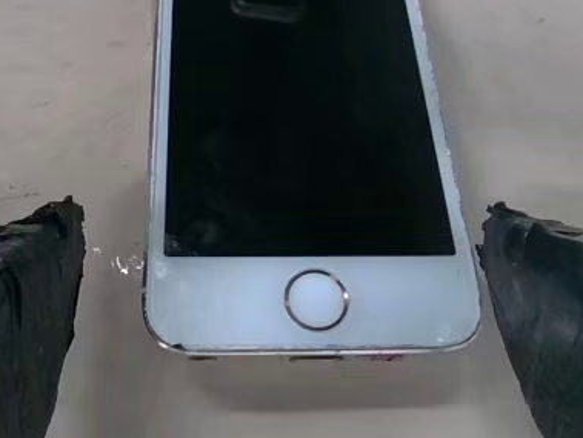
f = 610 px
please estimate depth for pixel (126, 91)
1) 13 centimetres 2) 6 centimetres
1
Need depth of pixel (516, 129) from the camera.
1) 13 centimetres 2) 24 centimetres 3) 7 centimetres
1
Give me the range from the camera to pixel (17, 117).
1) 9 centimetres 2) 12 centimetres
2
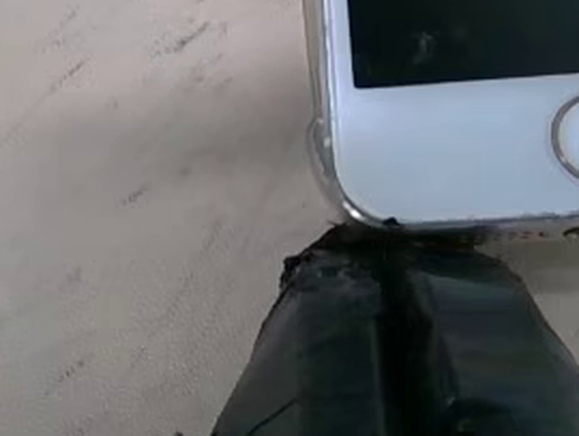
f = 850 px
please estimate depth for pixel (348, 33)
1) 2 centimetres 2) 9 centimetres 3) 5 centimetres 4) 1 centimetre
2
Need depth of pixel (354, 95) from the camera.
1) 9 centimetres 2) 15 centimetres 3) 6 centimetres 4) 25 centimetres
1
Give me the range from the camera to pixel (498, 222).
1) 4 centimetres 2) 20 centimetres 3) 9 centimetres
3
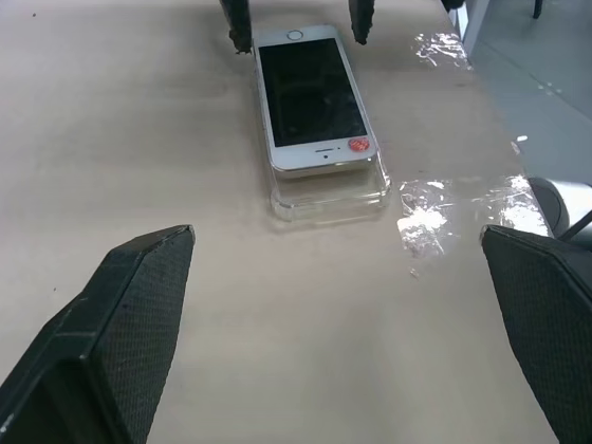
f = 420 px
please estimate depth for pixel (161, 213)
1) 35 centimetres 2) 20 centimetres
2
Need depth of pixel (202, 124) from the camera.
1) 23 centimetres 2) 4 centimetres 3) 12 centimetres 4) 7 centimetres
1
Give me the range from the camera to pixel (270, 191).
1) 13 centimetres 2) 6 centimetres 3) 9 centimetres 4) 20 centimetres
4
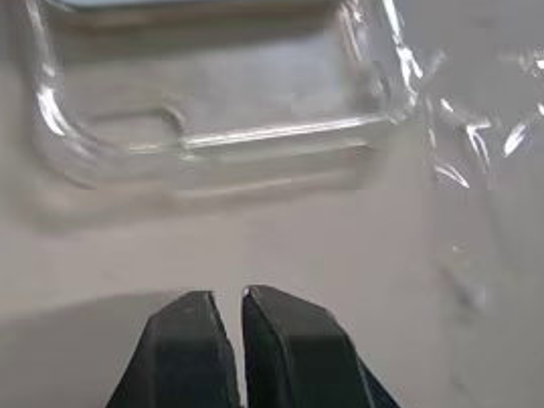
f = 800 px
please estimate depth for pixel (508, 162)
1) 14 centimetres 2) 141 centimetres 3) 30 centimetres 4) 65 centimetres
1
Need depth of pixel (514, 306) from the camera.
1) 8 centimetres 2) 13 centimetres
2
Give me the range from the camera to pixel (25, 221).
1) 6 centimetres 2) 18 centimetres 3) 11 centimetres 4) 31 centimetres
3
